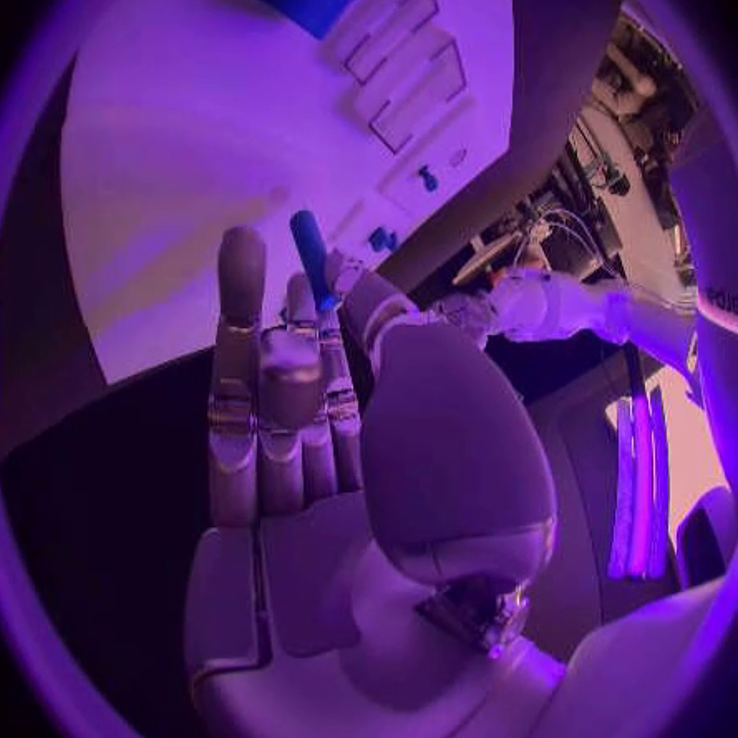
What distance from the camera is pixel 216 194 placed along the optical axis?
96 mm

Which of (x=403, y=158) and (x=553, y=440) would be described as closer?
(x=403, y=158)

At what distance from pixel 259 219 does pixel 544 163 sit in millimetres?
592

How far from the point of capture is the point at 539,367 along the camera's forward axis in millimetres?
2043

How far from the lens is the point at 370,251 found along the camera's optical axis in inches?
11.47

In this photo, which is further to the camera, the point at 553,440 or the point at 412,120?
the point at 553,440

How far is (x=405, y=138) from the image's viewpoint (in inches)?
4.77

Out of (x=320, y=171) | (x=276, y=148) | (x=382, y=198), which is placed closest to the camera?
(x=276, y=148)

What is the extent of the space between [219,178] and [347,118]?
82mm

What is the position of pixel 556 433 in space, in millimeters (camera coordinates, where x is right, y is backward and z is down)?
(1842, -1696, 530)

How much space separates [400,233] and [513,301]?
0.648 feet

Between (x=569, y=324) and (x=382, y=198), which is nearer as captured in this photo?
(x=382, y=198)

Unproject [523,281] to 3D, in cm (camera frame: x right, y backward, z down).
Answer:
(26.0, -31.0, -11.8)

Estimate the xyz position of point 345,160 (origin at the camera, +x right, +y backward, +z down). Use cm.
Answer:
(-1.8, -13.6, -12.3)

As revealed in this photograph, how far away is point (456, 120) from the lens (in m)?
0.136

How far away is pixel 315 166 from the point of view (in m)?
0.126

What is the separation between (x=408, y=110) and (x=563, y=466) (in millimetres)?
2313

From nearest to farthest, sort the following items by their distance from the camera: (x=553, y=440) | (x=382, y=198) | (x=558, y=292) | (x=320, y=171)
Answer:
(x=320, y=171) → (x=382, y=198) → (x=558, y=292) → (x=553, y=440)

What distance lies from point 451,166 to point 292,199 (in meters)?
0.184

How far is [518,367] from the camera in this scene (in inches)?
83.78

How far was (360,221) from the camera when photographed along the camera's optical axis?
0.712ft

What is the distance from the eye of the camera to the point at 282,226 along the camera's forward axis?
0.156m
